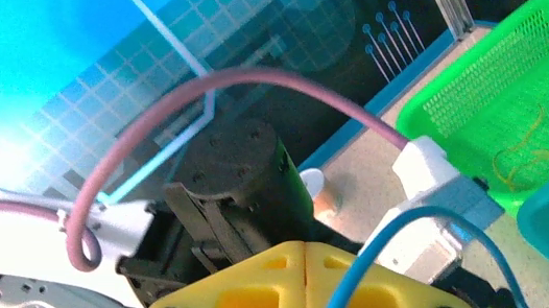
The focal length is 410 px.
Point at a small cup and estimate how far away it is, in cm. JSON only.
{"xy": [327, 200], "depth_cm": 66.3}
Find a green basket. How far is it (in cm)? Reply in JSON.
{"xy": [541, 89], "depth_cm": 61.3}
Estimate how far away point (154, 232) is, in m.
0.282
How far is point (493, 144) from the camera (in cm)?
59.0
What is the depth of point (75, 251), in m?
0.253
